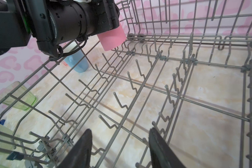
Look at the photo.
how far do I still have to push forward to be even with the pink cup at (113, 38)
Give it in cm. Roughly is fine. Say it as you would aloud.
twenty-four centimetres
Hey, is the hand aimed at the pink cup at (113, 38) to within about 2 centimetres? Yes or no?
no
